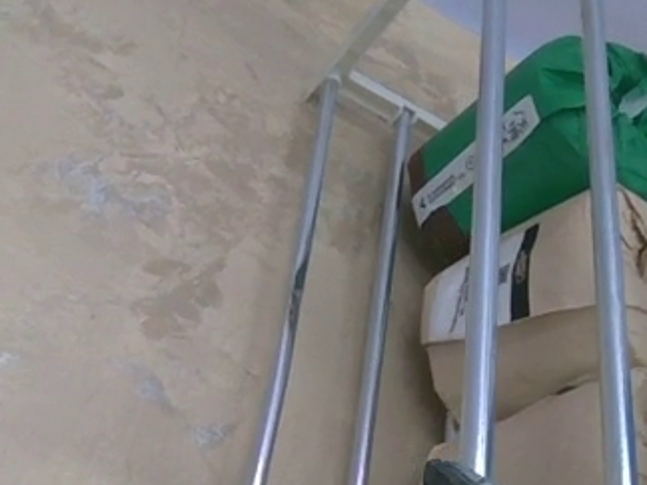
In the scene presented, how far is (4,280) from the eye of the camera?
41.1cm

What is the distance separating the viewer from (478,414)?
0.270 m

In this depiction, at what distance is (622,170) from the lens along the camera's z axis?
47.6 centimetres

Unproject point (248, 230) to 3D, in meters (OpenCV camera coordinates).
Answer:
(-0.046, -0.006, 0.515)

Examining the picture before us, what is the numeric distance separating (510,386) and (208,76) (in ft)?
0.906

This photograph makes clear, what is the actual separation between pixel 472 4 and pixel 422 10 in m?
0.042

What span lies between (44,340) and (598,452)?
258 mm

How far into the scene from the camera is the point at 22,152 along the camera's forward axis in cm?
45.6

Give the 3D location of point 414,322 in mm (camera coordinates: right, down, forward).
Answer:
(55, 51, 548)

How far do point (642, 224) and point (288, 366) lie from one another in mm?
192

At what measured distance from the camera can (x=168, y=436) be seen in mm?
415

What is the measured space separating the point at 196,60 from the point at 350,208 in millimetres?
138

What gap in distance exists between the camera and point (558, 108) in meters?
0.467

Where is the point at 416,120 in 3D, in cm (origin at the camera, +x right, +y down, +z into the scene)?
(6.1, -8.1, 61.5)

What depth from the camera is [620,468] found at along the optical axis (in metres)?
0.286

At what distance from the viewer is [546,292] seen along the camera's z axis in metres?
0.434

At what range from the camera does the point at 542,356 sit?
0.427 m
